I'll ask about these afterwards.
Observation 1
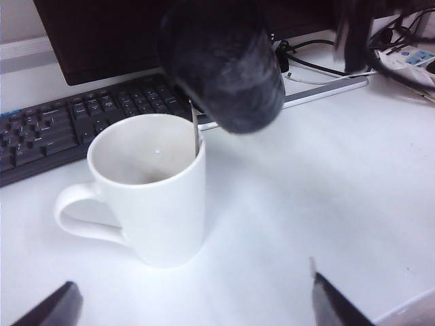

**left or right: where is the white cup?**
Left

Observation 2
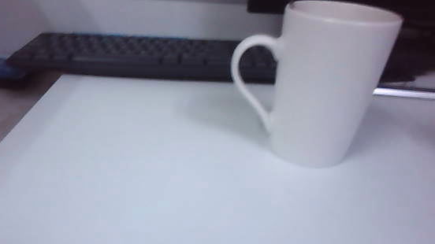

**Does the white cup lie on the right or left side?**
Right

